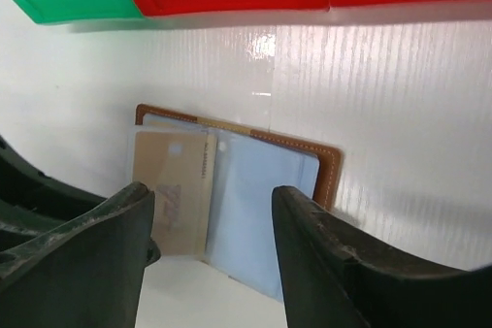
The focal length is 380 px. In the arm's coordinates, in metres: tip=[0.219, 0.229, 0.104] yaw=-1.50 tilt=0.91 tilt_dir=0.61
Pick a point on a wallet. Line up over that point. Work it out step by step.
Wallet: pixel (257, 161)
Where the gripper would land: (299, 163)
Gap right in the image ~ -0.026 m
Gap up in the image ~ -0.001 m
Image right, in the arm's axes = (cos(yaw), sin(yaw)) = (cos(-1.50), sin(-1.50)) = (0.071, -0.997)
Image up, in the arm's axes = (-sin(yaw), cos(yaw)) = (0.997, 0.071)
Move = gap right * image right + gap up * image up = -0.026 * (0.071, -0.997) + (-0.001) * (0.997, 0.071) = (-0.003, 0.026) m
Target = tip + move = (0.219, 0.229) + (-0.003, 0.026) = (0.216, 0.255) m
Length of the move = sqrt((-0.003)**2 + 0.026**2) = 0.026 m
Lined up to begin with (within 0.02 m)? 0.026 >= 0.02, so no
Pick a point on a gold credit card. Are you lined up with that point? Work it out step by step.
Gold credit card: pixel (174, 161)
Where the gripper would land: (299, 163)
Gap right in the image ~ -0.086 m
Gap up in the image ~ -0.006 m
Image right, in the arm's axes = (cos(yaw), sin(yaw)) = (cos(-1.50), sin(-1.50)) = (0.071, -0.997)
Image up, in the arm's axes = (-sin(yaw), cos(yaw)) = (0.997, 0.071)
Move = gap right * image right + gap up * image up = -0.086 * (0.071, -0.997) + (-0.006) * (0.997, 0.071) = (-0.012, 0.085) m
Target = tip + move = (0.219, 0.229) + (-0.012, 0.085) = (0.207, 0.314) m
Length of the move = sqrt((-0.012)**2 + 0.085**2) = 0.086 m
Lined up (within 0.02 m)? 0.086 >= 0.02, so no
